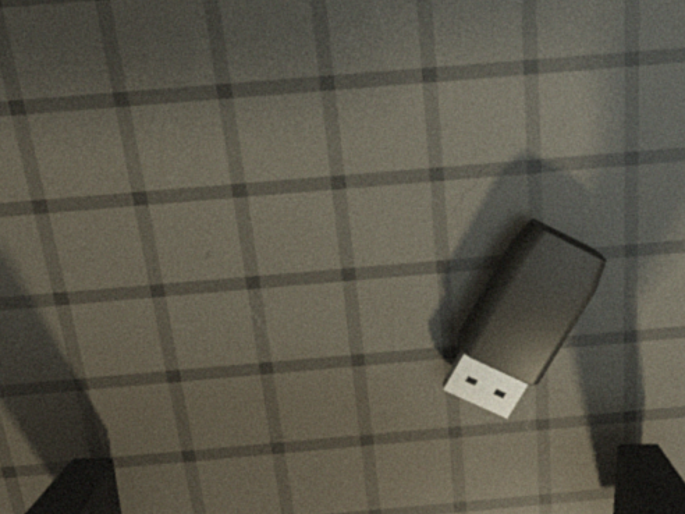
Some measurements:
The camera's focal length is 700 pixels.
the plug from fingertips, gripper axes (meters): right: 0.029, up: 0.041, back: 0.003
point (593, 226) L-R distance from jaws (meters): right: 0.044
pre-approach end effector alignment for point (655, 178) (meters): right: 0.055, up: 0.065
fingertips to point (593, 226) along approach axis (meters): 0.005
jaw tips to point (655, 178) forward along the approach axis (meters): 0.006
